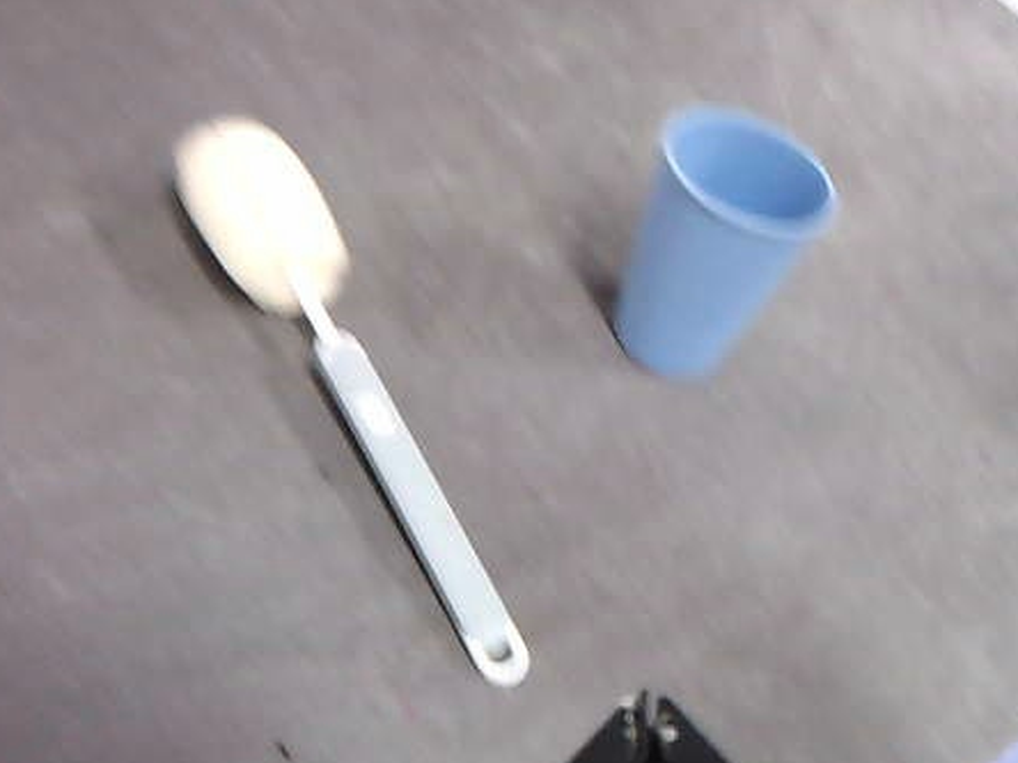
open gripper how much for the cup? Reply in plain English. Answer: Looks like 2.7 inches.
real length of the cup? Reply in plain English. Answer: It measures roughly 4.7 inches.
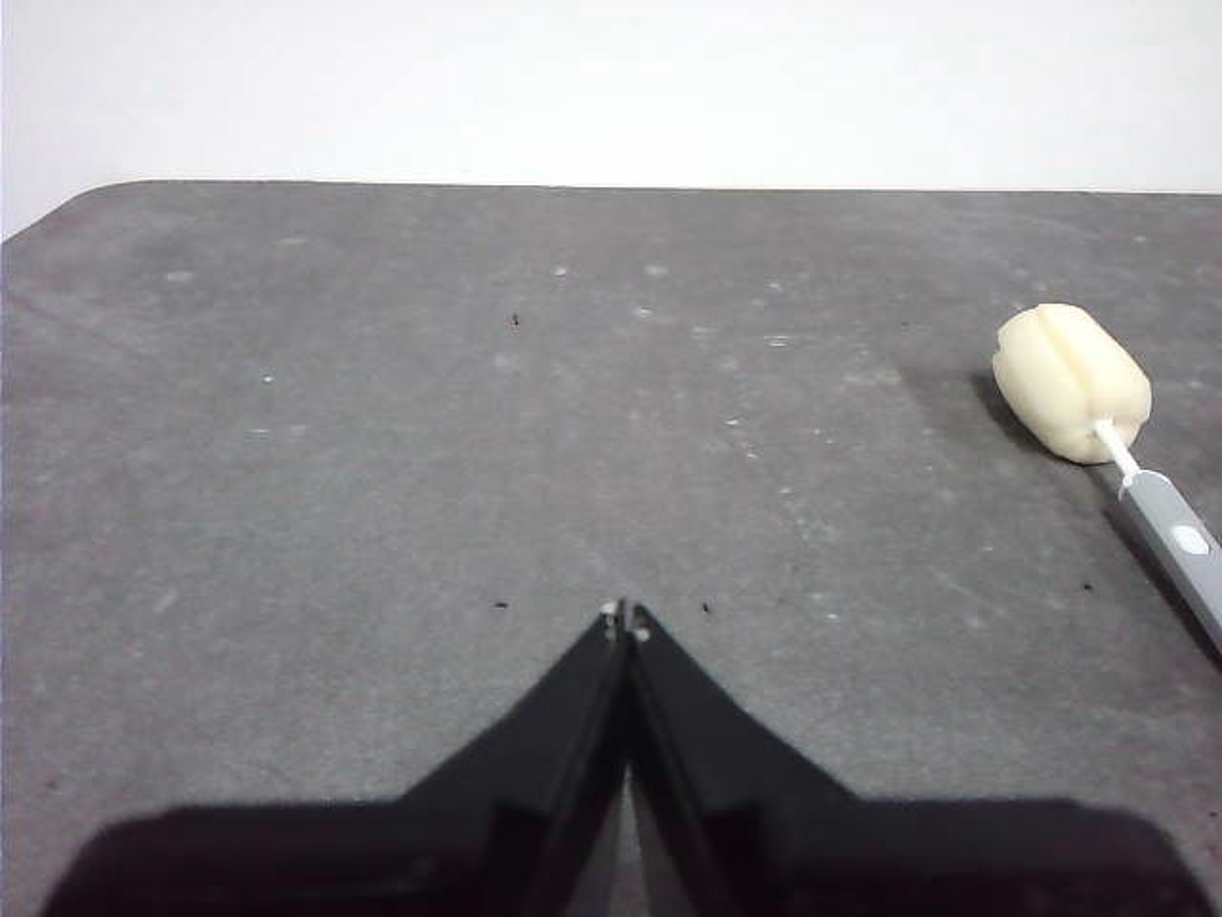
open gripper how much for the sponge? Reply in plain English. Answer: Looks like 2.1 inches.
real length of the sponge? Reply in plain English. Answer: It measures roughly 3.0 inches.
